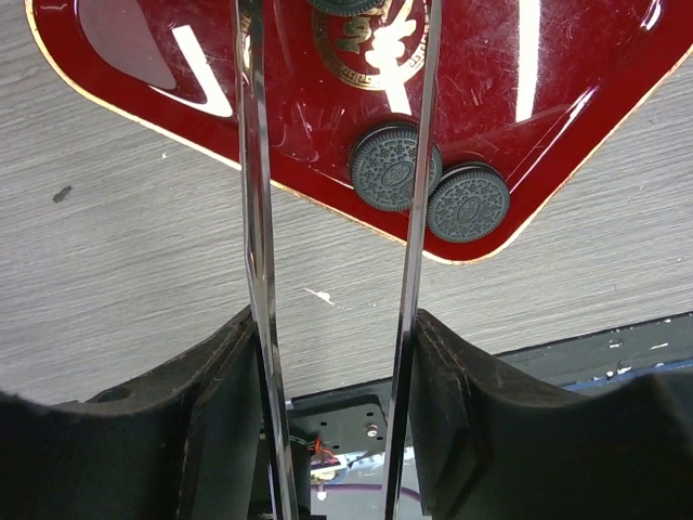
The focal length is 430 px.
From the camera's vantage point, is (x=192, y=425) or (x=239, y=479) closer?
(x=192, y=425)

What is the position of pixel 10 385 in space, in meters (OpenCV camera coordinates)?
(-0.253, 0.092, 0.315)

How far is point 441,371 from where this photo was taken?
0.289 ft

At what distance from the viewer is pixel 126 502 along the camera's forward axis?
0.171 feet

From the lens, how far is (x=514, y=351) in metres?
0.33

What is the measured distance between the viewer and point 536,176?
0.23 metres

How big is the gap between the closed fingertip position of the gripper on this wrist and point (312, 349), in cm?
17.2

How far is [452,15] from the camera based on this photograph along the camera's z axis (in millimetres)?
181

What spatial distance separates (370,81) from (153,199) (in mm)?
131

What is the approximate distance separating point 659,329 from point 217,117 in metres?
0.35

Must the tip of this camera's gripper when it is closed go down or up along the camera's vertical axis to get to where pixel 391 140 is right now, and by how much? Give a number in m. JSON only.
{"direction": "up", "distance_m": 0.076}

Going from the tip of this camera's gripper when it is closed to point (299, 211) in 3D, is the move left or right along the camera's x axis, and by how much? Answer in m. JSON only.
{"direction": "left", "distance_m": 0.024}

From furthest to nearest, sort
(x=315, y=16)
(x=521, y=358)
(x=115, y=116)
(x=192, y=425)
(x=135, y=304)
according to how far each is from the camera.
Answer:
(x=521, y=358), (x=135, y=304), (x=115, y=116), (x=315, y=16), (x=192, y=425)

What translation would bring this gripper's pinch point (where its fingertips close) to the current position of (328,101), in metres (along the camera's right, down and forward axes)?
(-0.006, -0.094, 0.051)

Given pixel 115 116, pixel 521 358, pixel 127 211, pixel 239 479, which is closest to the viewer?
pixel 239 479

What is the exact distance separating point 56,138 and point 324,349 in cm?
20.7

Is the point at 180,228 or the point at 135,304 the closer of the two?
the point at 180,228

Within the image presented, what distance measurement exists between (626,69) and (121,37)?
227mm

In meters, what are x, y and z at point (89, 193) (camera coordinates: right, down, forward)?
(-0.138, -0.037, 0.224)

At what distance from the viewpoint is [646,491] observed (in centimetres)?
3.6

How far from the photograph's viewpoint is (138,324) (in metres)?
0.29

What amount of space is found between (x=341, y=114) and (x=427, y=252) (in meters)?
0.09

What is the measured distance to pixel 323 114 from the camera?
204mm

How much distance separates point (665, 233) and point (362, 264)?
0.19 m

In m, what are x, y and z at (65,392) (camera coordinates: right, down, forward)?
(-0.218, 0.101, 0.325)

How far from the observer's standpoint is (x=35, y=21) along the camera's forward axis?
15.7cm

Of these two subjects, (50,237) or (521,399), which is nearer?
(521,399)
